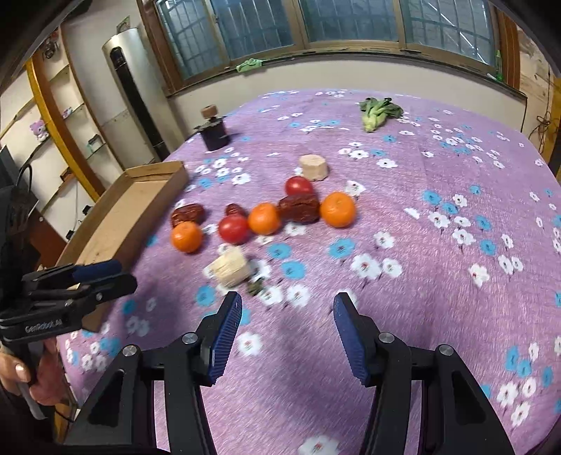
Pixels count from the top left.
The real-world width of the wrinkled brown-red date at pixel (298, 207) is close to 1 inch.
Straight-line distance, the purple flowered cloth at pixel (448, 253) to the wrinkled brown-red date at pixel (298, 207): 6 inches.
